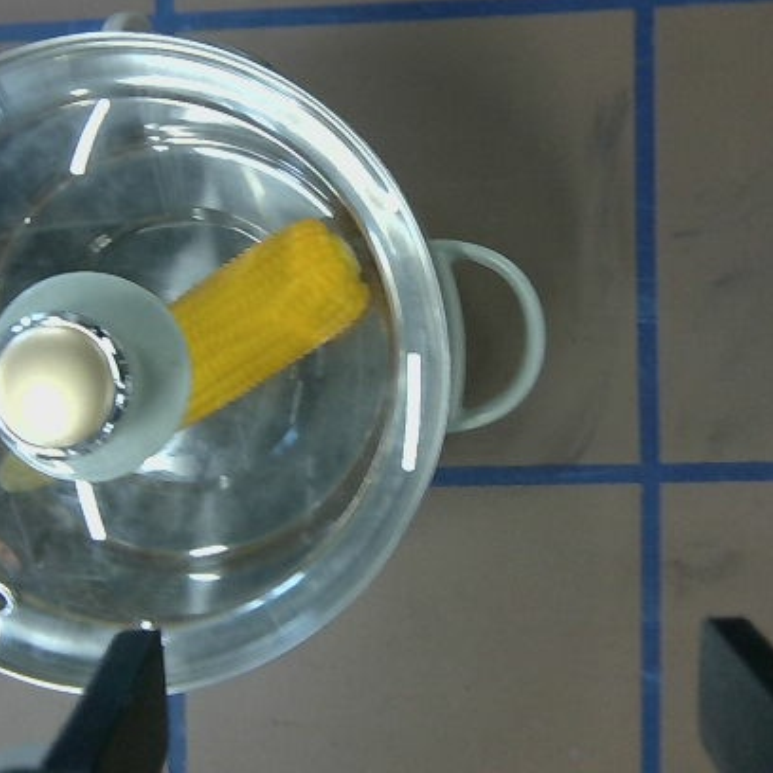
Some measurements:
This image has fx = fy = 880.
What left-right shift would put the TCP in line with the corn at [290, 294]? I need it in centimetres. -> 4.1 cm to the left.
Moving forward 40 cm along where it's aimed, does the hand stay short of the lid at [131, 158]? -> no
The lid at [131, 158], left of the hand or right of it? -> Left, I think.
Along the gripper's pointing direction, would the corn at [290, 294] lie beyond a 40 cm advance? -> no
